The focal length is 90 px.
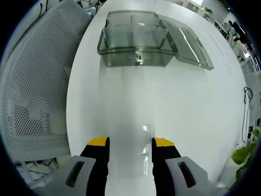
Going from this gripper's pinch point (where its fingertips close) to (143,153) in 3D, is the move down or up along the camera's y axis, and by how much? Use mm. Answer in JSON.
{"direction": "down", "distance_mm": 22}

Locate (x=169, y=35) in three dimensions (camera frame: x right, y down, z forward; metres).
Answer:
(0.069, -0.114, 0.111)

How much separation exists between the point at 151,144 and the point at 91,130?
9.6cm

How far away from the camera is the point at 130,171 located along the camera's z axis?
107 millimetres

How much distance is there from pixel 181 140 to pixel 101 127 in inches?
5.31

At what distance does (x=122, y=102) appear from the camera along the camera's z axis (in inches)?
5.08

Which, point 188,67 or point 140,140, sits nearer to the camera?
point 140,140

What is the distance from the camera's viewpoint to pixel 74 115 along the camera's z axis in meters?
0.123

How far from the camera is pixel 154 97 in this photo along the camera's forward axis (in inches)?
5.16

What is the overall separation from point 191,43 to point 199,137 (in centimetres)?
20.9

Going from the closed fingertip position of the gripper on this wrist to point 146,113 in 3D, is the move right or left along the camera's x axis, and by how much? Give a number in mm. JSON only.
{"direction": "right", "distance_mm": 19}

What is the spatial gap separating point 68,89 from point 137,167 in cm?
18.3

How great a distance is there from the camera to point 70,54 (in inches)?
5.96

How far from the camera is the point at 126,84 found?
0.134m

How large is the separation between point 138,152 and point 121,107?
0.074 metres

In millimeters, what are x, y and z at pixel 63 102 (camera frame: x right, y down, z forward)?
(-130, 6, 130)

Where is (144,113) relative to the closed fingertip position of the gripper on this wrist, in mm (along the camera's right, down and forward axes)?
(16, -41, 1)

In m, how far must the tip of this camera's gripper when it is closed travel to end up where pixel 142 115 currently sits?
0.040

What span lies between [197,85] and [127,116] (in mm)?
153

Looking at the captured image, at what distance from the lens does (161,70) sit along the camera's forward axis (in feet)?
0.461

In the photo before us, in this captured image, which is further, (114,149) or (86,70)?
(86,70)

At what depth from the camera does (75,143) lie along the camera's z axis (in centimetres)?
11.3

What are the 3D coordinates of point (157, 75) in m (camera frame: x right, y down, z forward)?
(0.046, -0.041, 0.138)

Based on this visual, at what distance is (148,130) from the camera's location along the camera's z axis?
0.121 meters
